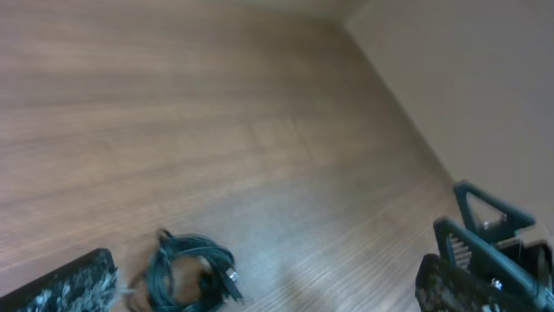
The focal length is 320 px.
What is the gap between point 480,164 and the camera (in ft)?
2.562

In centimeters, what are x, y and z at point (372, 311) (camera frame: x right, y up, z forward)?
(13.2, -21.6, 43.8)

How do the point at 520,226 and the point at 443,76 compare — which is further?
the point at 443,76

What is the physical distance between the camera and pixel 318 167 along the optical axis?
0.529 m

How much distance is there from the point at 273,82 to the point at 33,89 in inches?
14.34

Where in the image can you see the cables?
(188,278)

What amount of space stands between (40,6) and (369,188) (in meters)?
0.561

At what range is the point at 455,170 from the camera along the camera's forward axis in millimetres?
821

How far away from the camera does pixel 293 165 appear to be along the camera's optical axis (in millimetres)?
495

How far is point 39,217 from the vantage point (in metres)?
0.269

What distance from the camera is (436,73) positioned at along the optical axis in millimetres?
810

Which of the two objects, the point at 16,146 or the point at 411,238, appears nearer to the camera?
the point at 16,146

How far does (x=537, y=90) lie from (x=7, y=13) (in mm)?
932

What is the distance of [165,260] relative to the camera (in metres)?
0.309

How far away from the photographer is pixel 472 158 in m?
0.790

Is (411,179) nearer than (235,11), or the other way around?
(235,11)

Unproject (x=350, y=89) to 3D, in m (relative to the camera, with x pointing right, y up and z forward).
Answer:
(0.174, 0.156, 0.747)

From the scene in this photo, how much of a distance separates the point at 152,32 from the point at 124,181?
0.254 m
